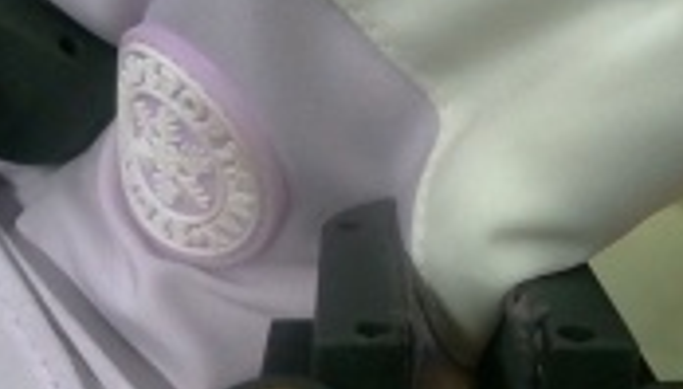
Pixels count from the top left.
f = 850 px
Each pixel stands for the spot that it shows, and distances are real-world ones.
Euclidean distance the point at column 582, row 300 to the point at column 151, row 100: 50mm
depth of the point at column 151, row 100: 94mm
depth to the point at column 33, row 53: 90mm
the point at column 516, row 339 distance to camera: 84mm
